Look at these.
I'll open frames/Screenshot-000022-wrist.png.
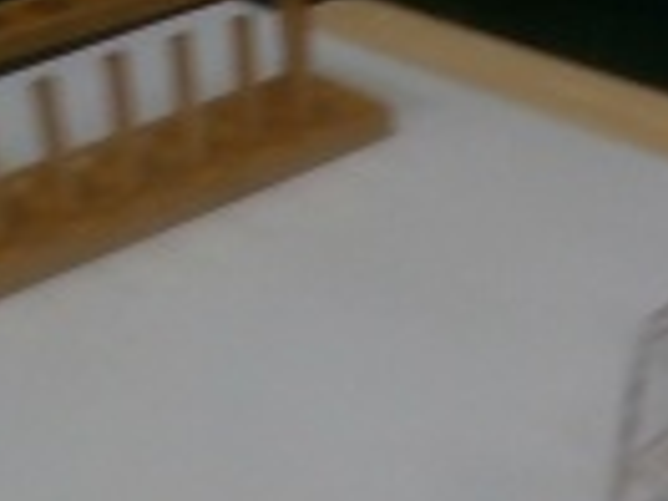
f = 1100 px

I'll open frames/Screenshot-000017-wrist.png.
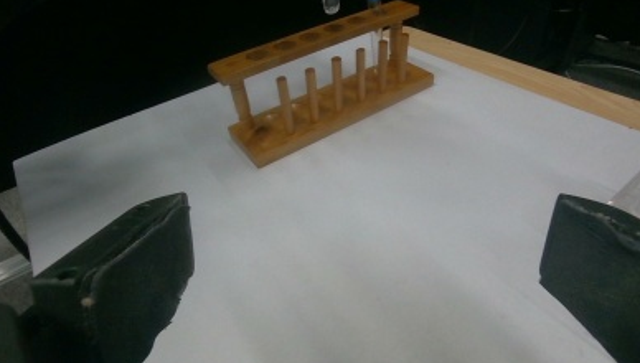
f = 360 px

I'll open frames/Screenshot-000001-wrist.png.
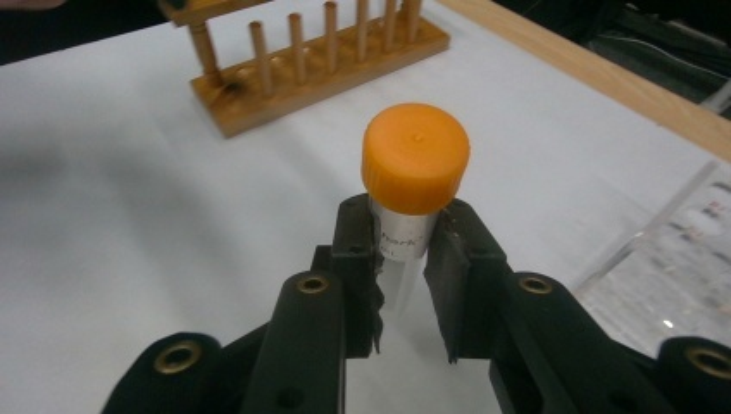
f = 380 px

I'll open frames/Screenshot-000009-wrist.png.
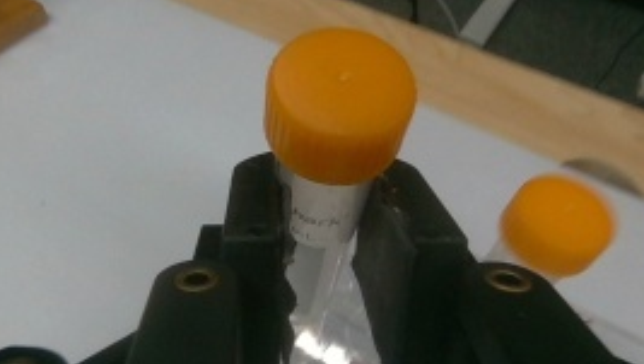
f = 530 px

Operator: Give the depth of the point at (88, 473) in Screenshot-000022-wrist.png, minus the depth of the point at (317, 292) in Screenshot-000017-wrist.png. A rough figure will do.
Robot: 9 centimetres
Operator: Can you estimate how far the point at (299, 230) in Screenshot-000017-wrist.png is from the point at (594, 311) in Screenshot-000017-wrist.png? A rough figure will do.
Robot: approx. 23 centimetres
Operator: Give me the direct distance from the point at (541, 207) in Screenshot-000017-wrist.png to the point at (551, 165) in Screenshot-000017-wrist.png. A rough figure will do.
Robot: approx. 6 centimetres
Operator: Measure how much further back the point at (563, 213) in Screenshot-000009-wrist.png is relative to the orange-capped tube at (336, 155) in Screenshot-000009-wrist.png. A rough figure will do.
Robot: approx. 5 centimetres
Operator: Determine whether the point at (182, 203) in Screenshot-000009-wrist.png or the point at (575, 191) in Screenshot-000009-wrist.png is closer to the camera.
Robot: the point at (575, 191) in Screenshot-000009-wrist.png
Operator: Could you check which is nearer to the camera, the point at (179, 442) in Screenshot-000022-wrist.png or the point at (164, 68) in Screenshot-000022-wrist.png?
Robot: the point at (179, 442) in Screenshot-000022-wrist.png
